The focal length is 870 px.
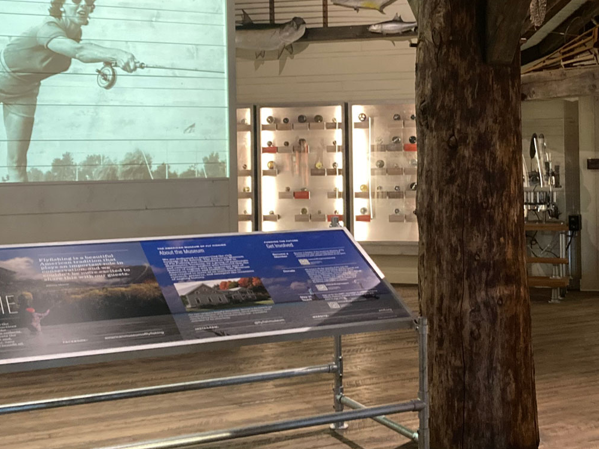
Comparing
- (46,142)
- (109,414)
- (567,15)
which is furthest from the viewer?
(567,15)

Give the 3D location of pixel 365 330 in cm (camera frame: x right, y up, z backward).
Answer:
(29, -46, -384)

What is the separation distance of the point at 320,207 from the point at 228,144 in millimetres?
3328

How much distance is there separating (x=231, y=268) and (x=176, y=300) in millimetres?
344

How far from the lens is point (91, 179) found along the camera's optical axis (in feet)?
23.2

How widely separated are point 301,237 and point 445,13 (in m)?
1.35

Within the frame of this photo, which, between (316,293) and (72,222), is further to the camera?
(72,222)

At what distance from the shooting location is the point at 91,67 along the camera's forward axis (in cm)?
703

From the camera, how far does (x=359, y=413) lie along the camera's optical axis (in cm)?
410

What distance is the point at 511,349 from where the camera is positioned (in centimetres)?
441

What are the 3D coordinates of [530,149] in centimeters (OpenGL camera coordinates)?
(287, 93, -1063)

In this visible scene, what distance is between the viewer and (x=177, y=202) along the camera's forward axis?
732 cm

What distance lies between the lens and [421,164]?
14.8ft

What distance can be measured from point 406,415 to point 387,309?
1426mm

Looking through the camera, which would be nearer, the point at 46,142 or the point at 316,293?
the point at 316,293

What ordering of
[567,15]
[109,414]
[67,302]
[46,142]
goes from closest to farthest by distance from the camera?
[67,302]
[109,414]
[46,142]
[567,15]

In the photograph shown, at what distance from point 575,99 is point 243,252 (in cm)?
698

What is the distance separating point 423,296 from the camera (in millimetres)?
4593

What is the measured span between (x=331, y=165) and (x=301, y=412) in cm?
546

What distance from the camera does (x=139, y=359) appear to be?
7.32 m

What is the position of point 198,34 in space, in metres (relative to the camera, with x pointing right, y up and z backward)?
(-0.84, 1.60, -7.33)

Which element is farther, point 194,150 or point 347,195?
point 347,195

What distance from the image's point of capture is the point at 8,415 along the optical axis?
5841 millimetres
